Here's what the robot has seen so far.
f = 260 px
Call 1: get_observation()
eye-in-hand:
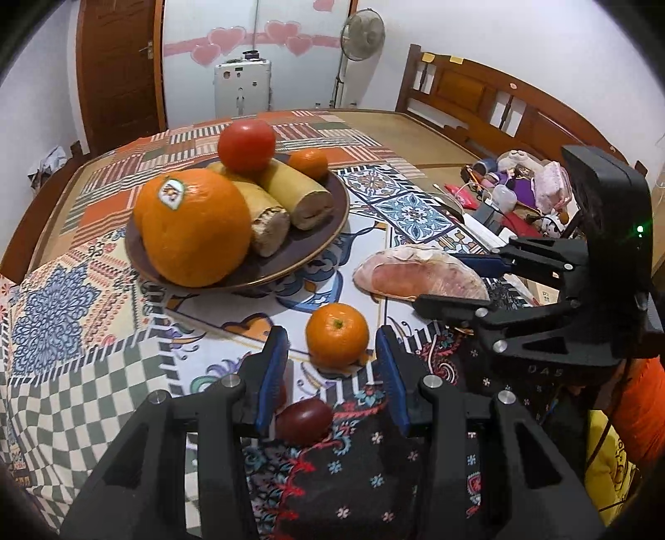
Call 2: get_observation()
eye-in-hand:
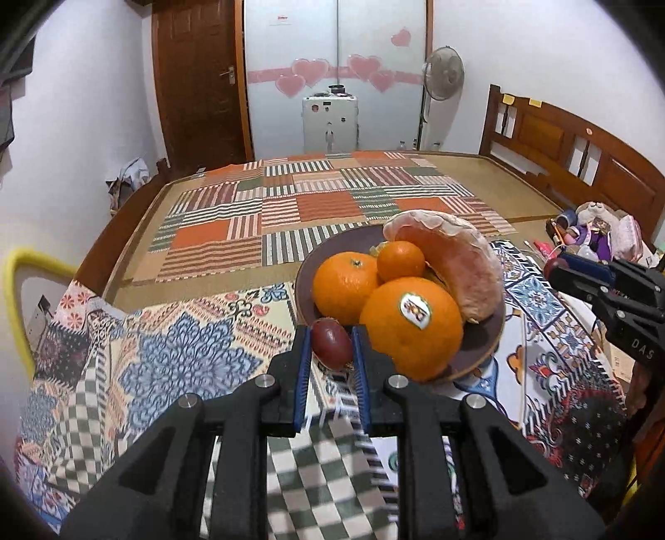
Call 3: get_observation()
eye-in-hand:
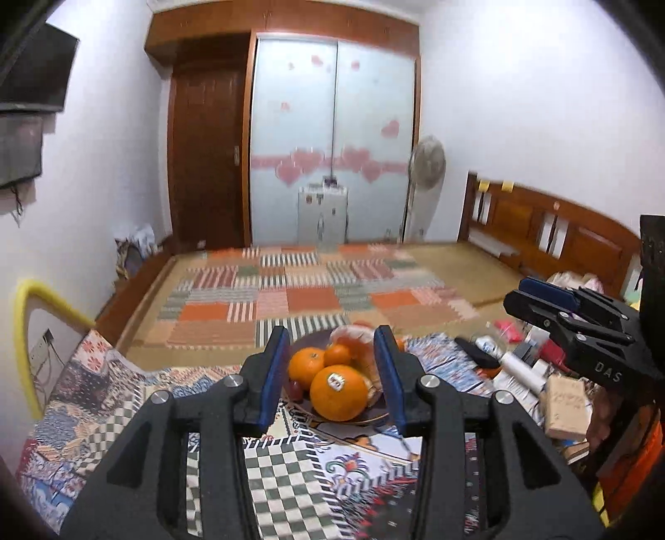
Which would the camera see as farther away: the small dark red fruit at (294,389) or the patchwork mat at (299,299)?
the patchwork mat
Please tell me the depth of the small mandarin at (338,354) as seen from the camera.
~30.0 cm
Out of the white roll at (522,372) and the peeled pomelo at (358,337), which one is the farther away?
the white roll
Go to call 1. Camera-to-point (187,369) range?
~12.3 cm
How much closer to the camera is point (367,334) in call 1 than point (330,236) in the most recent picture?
178.5 cm
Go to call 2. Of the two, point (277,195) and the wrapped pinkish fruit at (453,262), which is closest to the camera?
the wrapped pinkish fruit at (453,262)
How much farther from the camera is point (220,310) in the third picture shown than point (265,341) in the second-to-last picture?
60.9 cm
